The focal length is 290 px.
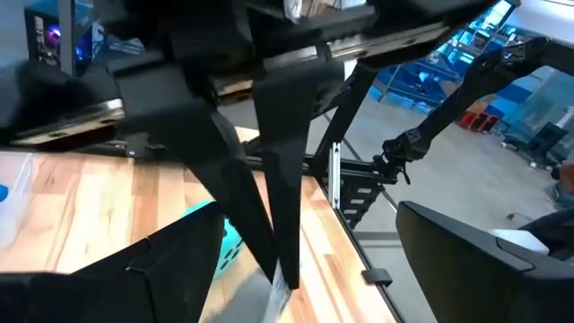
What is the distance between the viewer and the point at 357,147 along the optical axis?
9.991ft

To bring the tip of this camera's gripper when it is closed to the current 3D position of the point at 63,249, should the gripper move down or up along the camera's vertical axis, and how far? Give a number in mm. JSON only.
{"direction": "down", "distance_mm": 92}

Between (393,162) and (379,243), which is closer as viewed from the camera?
(393,162)

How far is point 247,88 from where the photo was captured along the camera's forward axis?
11.7 centimetres

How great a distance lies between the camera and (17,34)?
2.391m

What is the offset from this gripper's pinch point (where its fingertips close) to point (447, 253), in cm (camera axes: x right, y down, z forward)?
(3.4, 0.5, -3.0)

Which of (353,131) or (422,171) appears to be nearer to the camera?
(422,171)

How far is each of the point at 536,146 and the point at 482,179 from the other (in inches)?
78.67

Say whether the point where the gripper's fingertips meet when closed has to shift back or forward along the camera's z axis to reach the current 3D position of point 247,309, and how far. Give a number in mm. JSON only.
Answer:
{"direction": "forward", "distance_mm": 287}

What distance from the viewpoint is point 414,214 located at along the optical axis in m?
0.095

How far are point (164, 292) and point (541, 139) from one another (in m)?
6.123

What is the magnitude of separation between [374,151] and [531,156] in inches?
134.56

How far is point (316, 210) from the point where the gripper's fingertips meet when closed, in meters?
0.528

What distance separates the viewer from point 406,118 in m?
4.561

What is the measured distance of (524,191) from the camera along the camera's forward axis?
3771 millimetres

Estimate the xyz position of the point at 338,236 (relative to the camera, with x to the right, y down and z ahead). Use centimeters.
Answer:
(10.0, 14.6, 58.7)

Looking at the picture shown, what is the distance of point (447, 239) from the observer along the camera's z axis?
79mm

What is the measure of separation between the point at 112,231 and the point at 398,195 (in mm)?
2453

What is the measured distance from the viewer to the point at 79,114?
0.107m

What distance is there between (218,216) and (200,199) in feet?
1.505

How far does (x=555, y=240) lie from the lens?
101.9cm

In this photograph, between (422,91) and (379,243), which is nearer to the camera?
(379,243)

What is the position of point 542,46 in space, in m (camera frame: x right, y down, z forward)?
(0.461, -0.215, 0.523)

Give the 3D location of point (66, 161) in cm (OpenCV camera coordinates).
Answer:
(-37.7, -0.4, 48.9)

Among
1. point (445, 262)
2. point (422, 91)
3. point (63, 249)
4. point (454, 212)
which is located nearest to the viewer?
point (445, 262)

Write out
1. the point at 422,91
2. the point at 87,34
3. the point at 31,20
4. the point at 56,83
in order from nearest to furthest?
1. the point at 56,83
2. the point at 31,20
3. the point at 87,34
4. the point at 422,91

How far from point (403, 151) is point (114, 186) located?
2.204 ft
